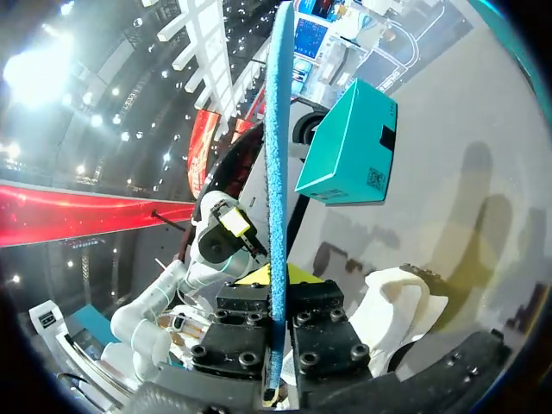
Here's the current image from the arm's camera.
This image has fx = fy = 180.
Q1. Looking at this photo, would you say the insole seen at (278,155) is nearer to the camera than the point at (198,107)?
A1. Yep.

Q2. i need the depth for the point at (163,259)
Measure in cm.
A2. 590.4 centimeters.

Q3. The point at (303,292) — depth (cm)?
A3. 7.7 centimeters.

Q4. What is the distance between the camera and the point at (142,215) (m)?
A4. 5.111 meters.

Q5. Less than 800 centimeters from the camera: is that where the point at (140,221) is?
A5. Yep.

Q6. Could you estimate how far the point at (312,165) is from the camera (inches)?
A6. 28.3 inches.

